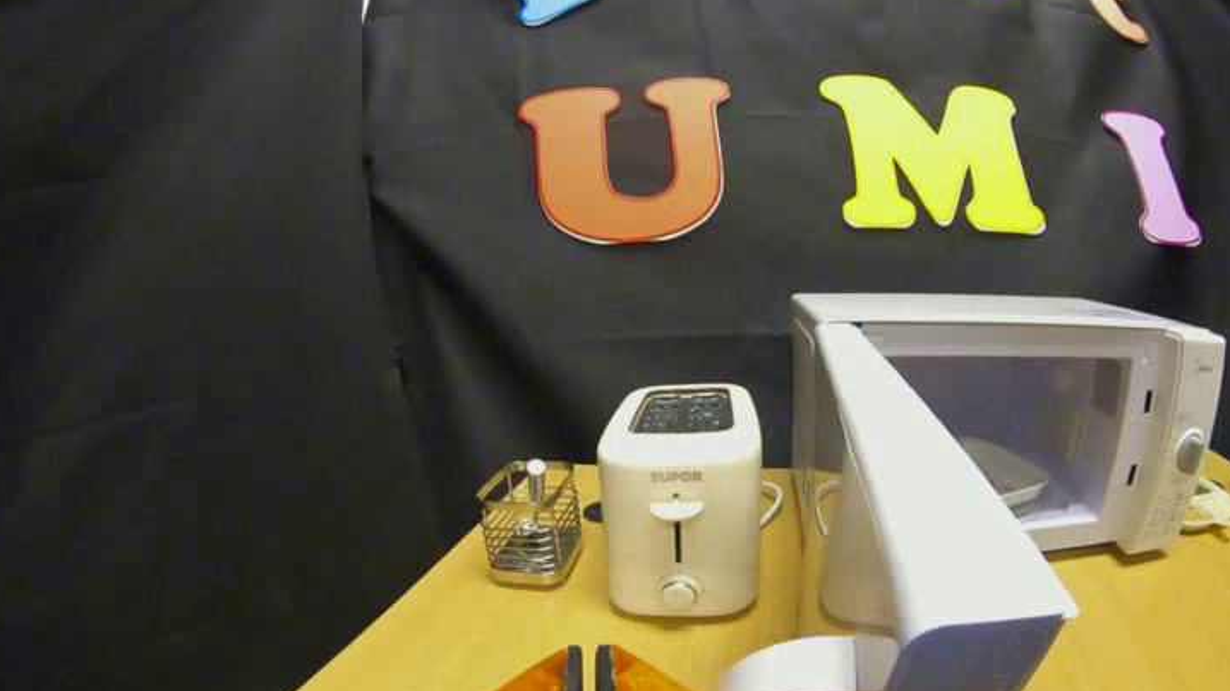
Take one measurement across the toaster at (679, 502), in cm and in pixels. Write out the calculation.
Real span: about 11.7 cm
Opposite edges: (601, 506), (764, 499)
Apparent span = sqrt((764 - 601)^2 + (506 - 499)^2) = 163 px
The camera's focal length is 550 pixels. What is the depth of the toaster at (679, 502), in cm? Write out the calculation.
Distance = focal length * real span / apparent span = 550 * 11.7 / 163 = 39.5 cm
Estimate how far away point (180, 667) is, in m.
0.512
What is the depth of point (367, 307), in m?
0.733
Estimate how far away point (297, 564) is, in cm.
66.9
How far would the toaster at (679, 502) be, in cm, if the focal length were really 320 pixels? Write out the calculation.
Distance = focal length * real span / apparent span = 320 * 11.7 / 163 = 23.0 cm
